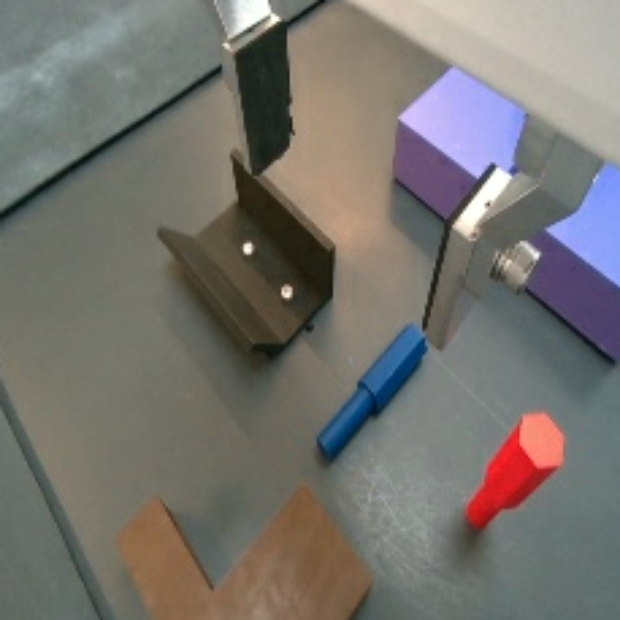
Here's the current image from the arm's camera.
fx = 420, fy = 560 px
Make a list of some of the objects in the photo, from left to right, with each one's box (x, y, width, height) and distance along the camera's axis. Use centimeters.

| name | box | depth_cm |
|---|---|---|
| black metal bracket | [157, 152, 179, 203] | 36.5 |
| red hexagonal peg | [466, 412, 97, 116] | 19.8 |

